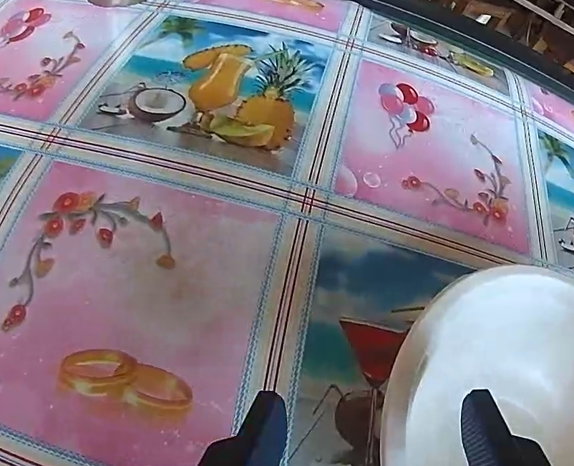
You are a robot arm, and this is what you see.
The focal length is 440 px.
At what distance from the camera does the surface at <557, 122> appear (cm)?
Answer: ~31.7 cm
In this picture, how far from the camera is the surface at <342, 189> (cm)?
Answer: ~22.6 cm
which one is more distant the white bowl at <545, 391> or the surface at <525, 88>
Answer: the surface at <525, 88>
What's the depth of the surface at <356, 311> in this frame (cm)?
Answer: ~18.9 cm
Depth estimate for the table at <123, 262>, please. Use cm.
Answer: ~18.2 cm
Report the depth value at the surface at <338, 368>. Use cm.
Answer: ~17.3 cm
